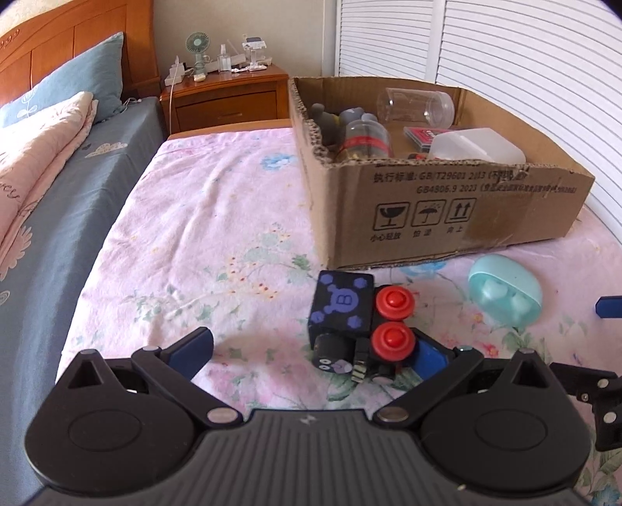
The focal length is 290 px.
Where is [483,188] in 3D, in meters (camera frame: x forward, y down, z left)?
(0.147, -0.044, -0.105)

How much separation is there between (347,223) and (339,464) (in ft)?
0.409

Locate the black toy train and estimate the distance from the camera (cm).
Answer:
(355, 326), 11.7 cm

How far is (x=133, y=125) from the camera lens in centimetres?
67.6

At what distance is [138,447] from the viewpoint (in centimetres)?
4.3

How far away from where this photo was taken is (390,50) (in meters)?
0.780

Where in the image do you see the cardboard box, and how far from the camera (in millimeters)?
(447, 201), 152 millimeters

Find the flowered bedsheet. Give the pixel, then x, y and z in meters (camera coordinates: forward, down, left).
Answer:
(218, 234), at (0.212, -0.020, 0.067)

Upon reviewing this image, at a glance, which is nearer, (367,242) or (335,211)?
(335,211)

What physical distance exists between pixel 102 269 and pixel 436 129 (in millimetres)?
376

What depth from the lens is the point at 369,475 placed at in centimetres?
4.2

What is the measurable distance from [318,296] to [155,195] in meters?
0.213

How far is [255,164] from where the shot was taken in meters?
0.283

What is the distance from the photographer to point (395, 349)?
11.1 centimetres

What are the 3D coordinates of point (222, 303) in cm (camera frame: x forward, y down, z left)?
(16.8, 2.6, 5.2)

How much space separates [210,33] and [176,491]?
4.848 ft

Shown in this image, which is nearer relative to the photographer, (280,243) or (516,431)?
(516,431)

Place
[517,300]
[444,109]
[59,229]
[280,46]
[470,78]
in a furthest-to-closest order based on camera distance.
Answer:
[280,46], [470,78], [59,229], [444,109], [517,300]

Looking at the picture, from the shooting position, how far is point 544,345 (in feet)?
0.456

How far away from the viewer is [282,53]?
1145 millimetres
